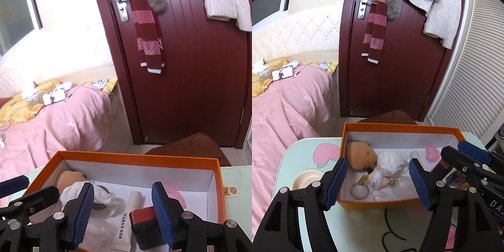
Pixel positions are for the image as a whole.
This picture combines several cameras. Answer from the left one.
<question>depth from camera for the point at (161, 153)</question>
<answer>approx. 713 millimeters</answer>
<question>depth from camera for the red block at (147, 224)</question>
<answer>approx. 112 millimeters</answer>
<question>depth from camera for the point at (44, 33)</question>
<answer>approx. 762 millimeters</answer>
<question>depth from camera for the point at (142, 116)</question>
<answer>approx. 960 millimeters</answer>
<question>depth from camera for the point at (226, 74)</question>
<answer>approx. 639 millimeters</answer>
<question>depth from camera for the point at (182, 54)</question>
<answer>approx. 671 millimeters</answer>
